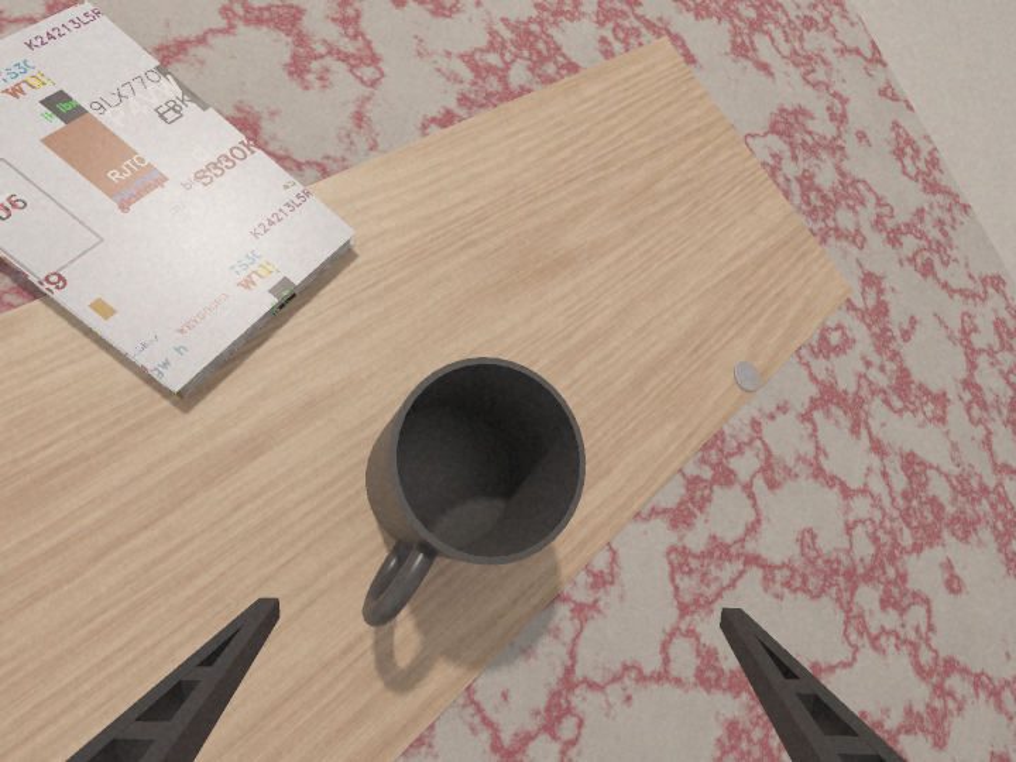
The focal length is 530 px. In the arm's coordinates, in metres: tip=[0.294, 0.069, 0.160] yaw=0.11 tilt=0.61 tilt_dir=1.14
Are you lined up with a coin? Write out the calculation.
Coin: pixel (747, 376)
Spot straight below the gripper: (399, 569)
Gap right in the image ≈ 0.248 m
Gap up in the image ≈ 0.136 m
Image right, in the arm's axes = (cos(yaw), sin(yaw)) = (cos(0.11), sin(0.11)) = (0.994, 0.110)
Image up, in the arm's axes = (-sin(yaw), cos(yaw)) = (-0.110, 0.994)
Move = gap right × image right + gap up × image up = 0.248 × (0.994, 0.110) + 0.136 × (-0.110, 0.994) = (0.232, 0.162) m
Goal = tip + move = (0.294, 0.069) + (0.232, 0.162) = (0.526, 0.231) m
Length of the move = √(0.232² + 0.162²) = 0.283 m
Lined up (within 0.02 m)? 0.283 ≥ 0.02, so no
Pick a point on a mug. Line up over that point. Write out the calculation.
Mug: pixel (470, 474)
Spot straight below the gripper: (399, 569)
Gap right in the image ≈ 0.037 m
Gap up in the image ≈ 0.050 m
Image right, in the arm's axes = (cos(yaw), sin(yaw)) = (cos(0.11), sin(0.11)) = (0.994, 0.110)
Image up, in the arm's axes = (-sin(yaw), cos(yaw)) = (-0.110, 0.994)
Move = gap right × image right + gap up × image up = 0.037 × (0.994, 0.110) + 0.050 × (-0.110, 0.994) = (0.031, 0.054) m
Goal = tip + move = (0.294, 0.069) + (0.031, 0.054) = (0.325, 0.123) m
Length of the move = √(0.031² + 0.054²) = 0.062 m
Lined up before moving (within 0.02 m)? 0.062 ≥ 0.02, so no
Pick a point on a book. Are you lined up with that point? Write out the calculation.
Book: pixel (146, 202)
Spot straight below the gripper: (399, 569)
Gap right in the image ≈ -0.143 m
Gap up in the image ≈ 0.177 m
Image right, in the arm's axes = (cos(yaw), sin(yaw)) = (cos(0.11), sin(0.11)) = (0.994, 0.110)
Image up, in the arm's axes = (-sin(yaw), cos(yaw)) = (-0.110, 0.994)
Move = gap right × image right + gap up × image up = -0.143 × (0.994, 0.110) + 0.177 × (-0.110, 0.994) = (-0.162, 0.160) m
Goal = tip + move = (0.294, 0.069) + (-0.162, 0.160) = (0.132, 0.229) m
Length of the move = √((-0.162)² + 0.160²) = 0.228 m
Lined up (within 0.02 m)? 0.228 ≥ 0.02, so no
